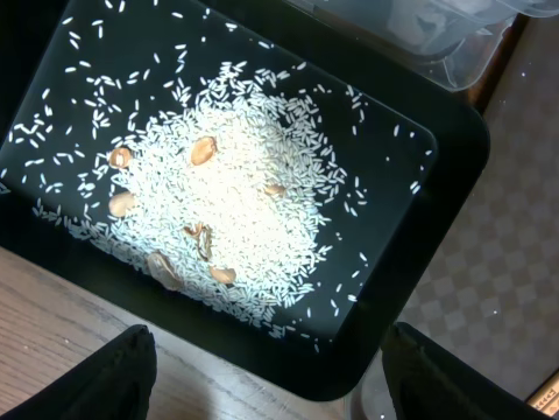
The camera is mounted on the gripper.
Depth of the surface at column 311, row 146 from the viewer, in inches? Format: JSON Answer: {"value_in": 9.5}
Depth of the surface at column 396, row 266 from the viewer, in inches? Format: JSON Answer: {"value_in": 9.5}
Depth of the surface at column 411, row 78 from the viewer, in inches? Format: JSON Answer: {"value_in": 8.2}
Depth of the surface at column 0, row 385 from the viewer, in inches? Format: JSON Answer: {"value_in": 10.0}
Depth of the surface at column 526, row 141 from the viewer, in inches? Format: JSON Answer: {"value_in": 9.8}
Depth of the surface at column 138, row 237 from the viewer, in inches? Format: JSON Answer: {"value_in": 9.6}
